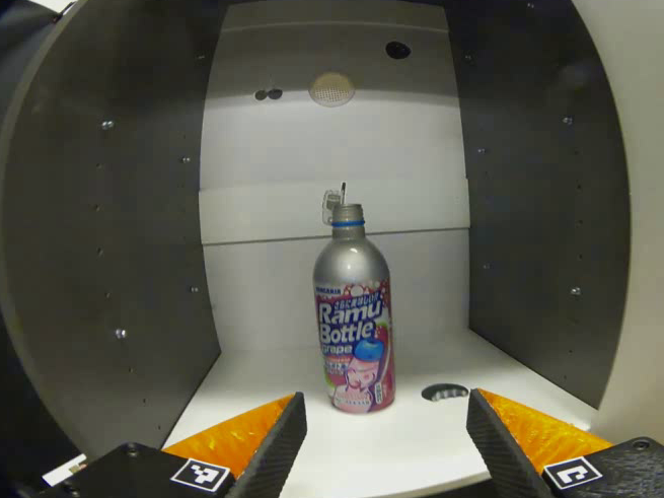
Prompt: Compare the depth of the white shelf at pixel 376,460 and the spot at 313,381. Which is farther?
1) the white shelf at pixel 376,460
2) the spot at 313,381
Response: 2)

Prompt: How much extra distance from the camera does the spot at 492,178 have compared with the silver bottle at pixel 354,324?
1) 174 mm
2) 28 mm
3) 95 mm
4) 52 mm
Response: 3)

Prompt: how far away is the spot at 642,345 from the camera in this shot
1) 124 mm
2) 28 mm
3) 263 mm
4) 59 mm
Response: 1)

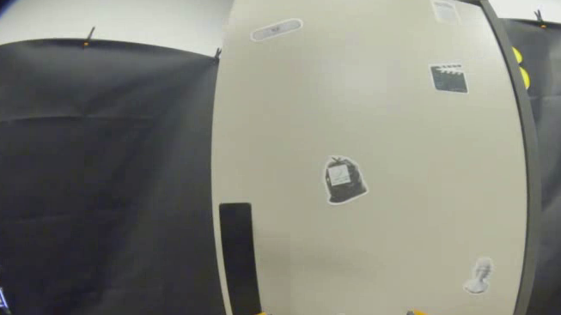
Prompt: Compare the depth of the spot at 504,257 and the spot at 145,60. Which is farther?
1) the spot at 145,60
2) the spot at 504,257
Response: 1)

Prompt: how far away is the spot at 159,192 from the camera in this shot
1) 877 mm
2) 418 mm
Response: 1)

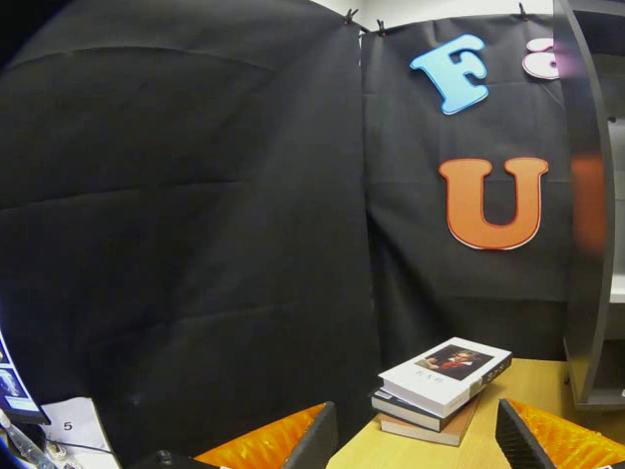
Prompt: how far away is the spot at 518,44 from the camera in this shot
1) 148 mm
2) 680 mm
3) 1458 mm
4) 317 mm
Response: 2)

